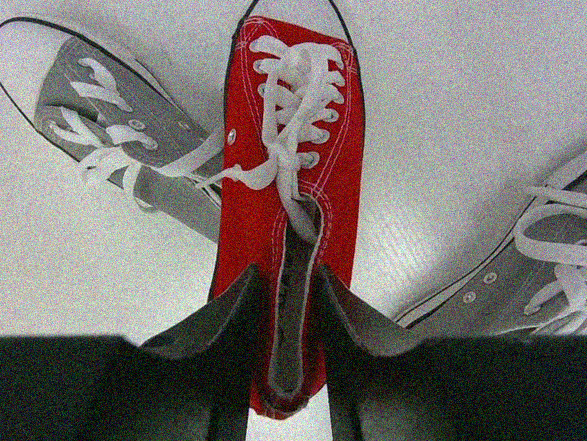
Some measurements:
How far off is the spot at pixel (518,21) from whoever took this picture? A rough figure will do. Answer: Approximately 24 cm.
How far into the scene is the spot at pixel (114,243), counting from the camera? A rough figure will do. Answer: 29 cm.
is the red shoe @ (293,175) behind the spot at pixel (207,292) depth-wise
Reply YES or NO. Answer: NO
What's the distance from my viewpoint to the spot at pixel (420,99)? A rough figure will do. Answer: I'd estimate 25 cm.
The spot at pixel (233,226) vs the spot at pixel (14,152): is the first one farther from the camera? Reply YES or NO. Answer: NO
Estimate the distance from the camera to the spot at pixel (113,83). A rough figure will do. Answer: That's 22 cm.
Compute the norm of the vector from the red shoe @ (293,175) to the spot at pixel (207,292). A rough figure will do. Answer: Straight line: 17 cm.
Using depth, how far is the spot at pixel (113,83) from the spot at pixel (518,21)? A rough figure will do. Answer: About 27 cm apart.
